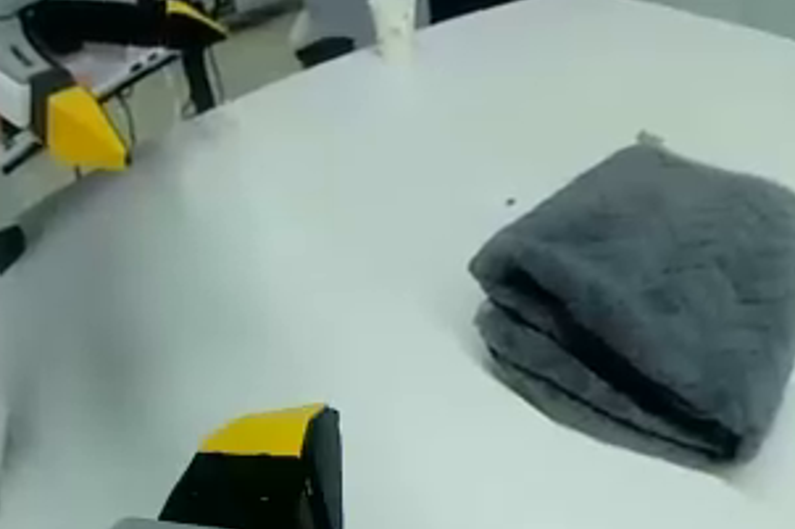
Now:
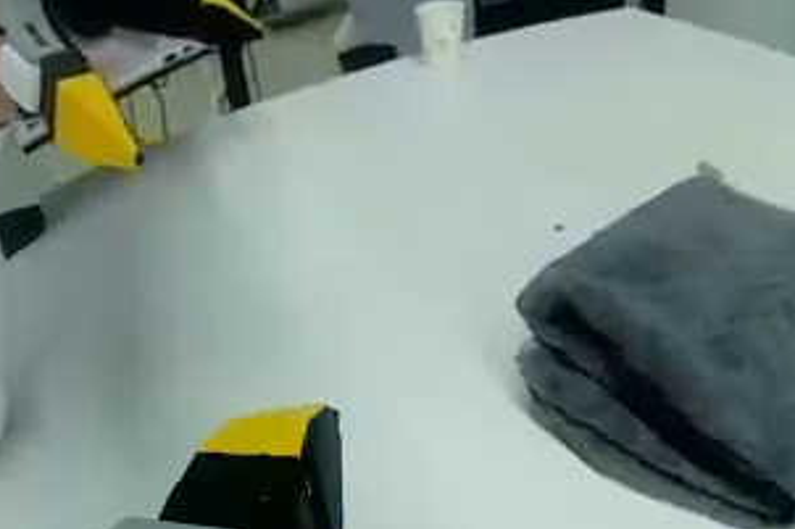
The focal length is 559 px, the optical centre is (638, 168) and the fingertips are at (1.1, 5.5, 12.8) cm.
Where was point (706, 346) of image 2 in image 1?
[645, 297]
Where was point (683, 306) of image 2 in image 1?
[622, 262]
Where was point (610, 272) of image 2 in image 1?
[555, 236]
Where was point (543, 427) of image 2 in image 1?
[503, 382]
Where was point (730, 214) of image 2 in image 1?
[667, 178]
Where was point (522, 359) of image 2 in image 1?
[480, 320]
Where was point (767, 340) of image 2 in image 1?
[702, 290]
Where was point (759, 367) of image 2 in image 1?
[694, 314]
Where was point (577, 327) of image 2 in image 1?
[527, 287]
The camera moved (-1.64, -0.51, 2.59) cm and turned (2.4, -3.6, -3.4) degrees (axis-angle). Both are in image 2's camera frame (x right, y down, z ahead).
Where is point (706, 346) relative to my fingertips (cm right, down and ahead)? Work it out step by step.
Match in image 1: (645, 297)
Lens distortion: too large to triangulate
Depth ≈ 26.4 cm
Right of the camera ≈ 3.4 cm
Down from the camera ≈ 8.7 cm
Offset = (right, down, depth) - fingertips = (3.4, 8.7, 26.4) - (1.1, 5.5, 12.8) = (2.3, 3.2, 13.6) cm
If I closed now, would that point be between the fingertips? no
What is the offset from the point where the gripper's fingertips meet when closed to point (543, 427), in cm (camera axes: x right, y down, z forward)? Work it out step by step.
Match in image 1: (503, 382)
Lens distortion: too large to triangulate
Depth ≈ 28.0 cm
Right of the camera ≈ -5.2 cm
Down from the camera ≈ 14.2 cm
Offset = (right, down, depth) - fingertips = (-5.2, 14.2, 28.0) - (1.1, 5.5, 12.8) = (-6.3, 8.7, 15.2) cm
If I closed now, would that point be between the fingertips? no
